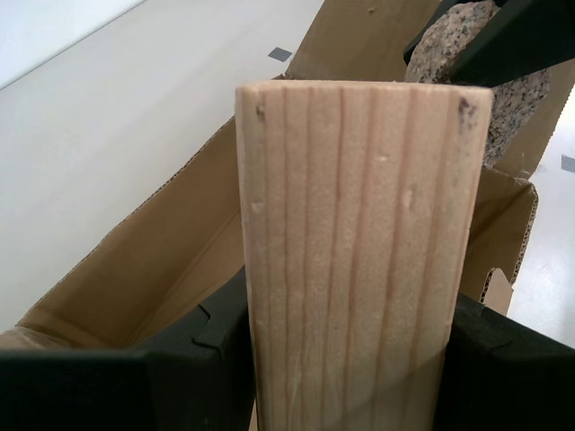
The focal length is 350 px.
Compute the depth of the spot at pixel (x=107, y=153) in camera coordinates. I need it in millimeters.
Relative to the camera, the spot at pixel (x=107, y=153) sits at a depth of 359 mm.

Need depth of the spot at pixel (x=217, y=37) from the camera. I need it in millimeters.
The z-distance from the camera to the spot at pixel (x=217, y=37) is 473 mm.

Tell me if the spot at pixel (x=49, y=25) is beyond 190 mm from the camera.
Yes.

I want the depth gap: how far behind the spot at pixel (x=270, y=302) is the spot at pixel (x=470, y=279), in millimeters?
The depth of the spot at pixel (x=470, y=279) minus the depth of the spot at pixel (x=270, y=302) comes out to 170 mm.

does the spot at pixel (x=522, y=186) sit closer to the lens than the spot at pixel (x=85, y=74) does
Yes.

